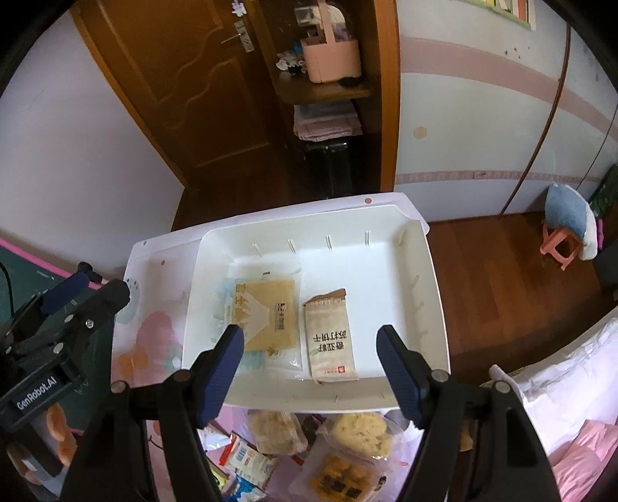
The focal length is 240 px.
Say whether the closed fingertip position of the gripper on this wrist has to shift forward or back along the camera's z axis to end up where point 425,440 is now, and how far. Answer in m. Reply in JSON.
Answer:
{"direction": "back", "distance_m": 0.083}

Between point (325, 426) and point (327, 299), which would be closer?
point (325, 426)

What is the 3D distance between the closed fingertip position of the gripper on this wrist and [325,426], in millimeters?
199

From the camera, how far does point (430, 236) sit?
42.81 inches

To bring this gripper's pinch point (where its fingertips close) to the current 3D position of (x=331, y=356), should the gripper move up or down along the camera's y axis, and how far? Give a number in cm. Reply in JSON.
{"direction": "down", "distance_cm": 8.4}

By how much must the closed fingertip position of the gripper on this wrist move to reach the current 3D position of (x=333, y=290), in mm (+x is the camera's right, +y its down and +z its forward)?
(35, 1, 224)

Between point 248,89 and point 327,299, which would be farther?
point 248,89

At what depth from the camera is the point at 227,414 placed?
29.9 centimetres

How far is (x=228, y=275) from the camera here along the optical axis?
39.5 centimetres

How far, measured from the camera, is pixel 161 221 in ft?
4.210

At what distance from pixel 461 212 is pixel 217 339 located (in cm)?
123.4

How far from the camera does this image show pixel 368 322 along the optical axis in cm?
32.4

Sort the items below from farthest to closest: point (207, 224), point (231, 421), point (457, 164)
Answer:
point (457, 164)
point (207, 224)
point (231, 421)

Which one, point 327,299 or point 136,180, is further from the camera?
point 136,180

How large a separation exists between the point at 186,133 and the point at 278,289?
1.379 meters

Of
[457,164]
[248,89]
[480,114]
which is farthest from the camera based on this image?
[248,89]

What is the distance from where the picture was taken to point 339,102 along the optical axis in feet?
2.941

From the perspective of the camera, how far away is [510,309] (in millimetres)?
836

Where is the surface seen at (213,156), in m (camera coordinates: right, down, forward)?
(-0.637, -0.727, 1.357)

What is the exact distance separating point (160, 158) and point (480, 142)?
177.4 cm

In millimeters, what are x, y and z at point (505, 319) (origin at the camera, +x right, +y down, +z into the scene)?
(942, 259, 823)

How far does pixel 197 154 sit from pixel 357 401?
161.1cm

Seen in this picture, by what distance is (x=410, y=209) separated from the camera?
0.414m

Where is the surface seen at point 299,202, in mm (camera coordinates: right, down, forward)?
(-57, -362, 1324)

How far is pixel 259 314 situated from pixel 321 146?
33.40 inches

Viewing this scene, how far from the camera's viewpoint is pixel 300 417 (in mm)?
268

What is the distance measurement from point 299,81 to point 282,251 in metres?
0.696
